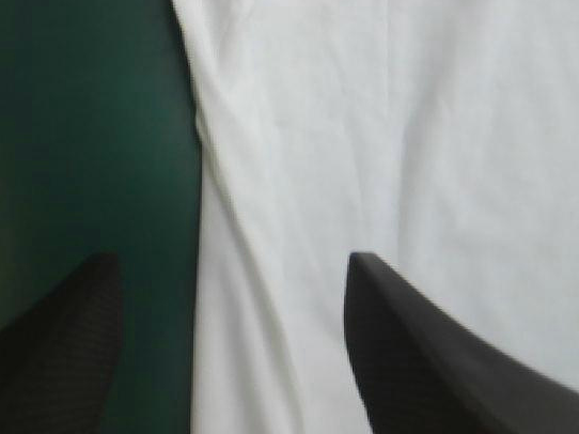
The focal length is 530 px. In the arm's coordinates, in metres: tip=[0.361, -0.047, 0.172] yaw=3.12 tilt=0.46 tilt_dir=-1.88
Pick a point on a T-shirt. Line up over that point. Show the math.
T-shirt: at (385, 65)
Where the gripper would land: (205, 248)
Gap right in the picture ≈ 0.079 m
Gap up in the picture ≈ 0.075 m
Picture right, in the arm's axes = (cos(yaw), sin(yaw)) = (cos(3.12), sin(3.12)) = (-1.000, 0.022)
Picture up, in the arm's axes = (-sin(yaw), cos(yaw)) = (-0.022, -1.000)
Move = gap right × picture right + gap up × picture up = 0.079 × (-1.000, 0.022) + 0.075 × (-0.022, -1.000) = (-0.081, -0.073) m
New position = tip + move = (0.361, -0.047) + (-0.081, -0.073) = (0.280, -0.120) m
Distance to move = √((-0.081)² + (-0.073)²) = 0.109 m
Lined up before the move (within 0.02 m)? 0.109 ≥ 0.02, so no
